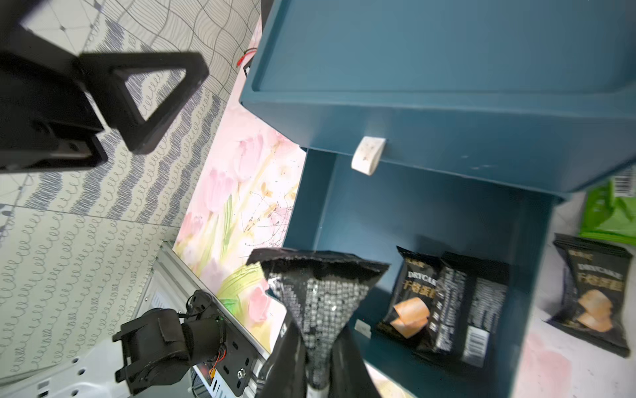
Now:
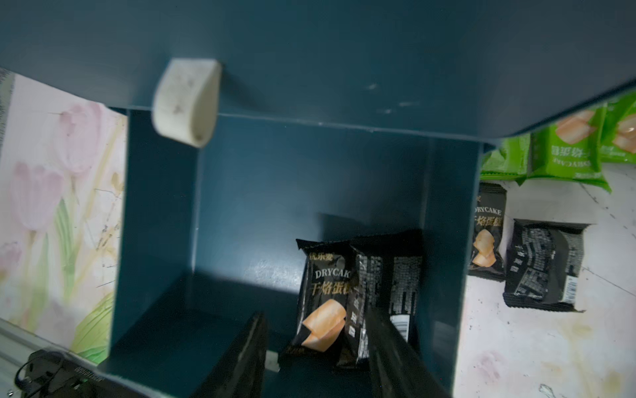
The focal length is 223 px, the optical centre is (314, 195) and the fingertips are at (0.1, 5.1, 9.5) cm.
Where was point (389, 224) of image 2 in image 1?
[477, 253]
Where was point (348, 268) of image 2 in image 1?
[435, 278]
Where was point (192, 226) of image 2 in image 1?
[318, 225]
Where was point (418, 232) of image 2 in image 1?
[506, 265]
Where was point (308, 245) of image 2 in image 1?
[406, 251]
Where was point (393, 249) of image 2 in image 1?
[477, 269]
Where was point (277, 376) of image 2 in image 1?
[370, 339]
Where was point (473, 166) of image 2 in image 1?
[548, 214]
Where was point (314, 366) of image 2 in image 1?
[398, 345]
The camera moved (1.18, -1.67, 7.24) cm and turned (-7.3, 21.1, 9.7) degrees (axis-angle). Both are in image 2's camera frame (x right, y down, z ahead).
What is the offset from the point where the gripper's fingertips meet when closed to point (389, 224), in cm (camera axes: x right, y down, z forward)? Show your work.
Match in image 1: (477, 253)
Lens distortion: small, but non-square pixels can throw off triangulation
Depth by eye ≈ 15.3 cm
Right of the camera ≈ 5.1 cm
Down from the camera ≈ 1.8 cm
Offset = (right, down, depth) - fingertips = (5.1, 1.8, 15.3) - (0.1, 5.1, 9.5) = (5.0, -3.3, 5.8) cm
Between the fingers? no
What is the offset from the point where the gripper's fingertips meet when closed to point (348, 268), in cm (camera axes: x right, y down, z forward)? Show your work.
Match in image 1: (435, 278)
Lens distortion: small
Without the rotation = (435, 278) rotated by (7.3, -21.1, -9.7) degrees = (349, 227)
Disparity in y = 227 - 268 = -41 px
Pixels from centre = 227 - 195 = 32 px
Depth = (focal length × move down - pixels from centre × move ahead) / disparity = (223 × (-1.67) - 32 × 7.24) / (-41) = (-372.41 - 231.68) / (-41) = -604.09 / (-41) = 14.7 cm
Right of the camera ≈ 2.2 cm
Down from the camera ≈ 4.5 cm
Offset = (right, down, depth) - fingertips = (2.2, 4.5, 14.7) - (0.1, 5.1, 9.5) = (2.1, -0.6, 5.2) cm
Between the fingers? no
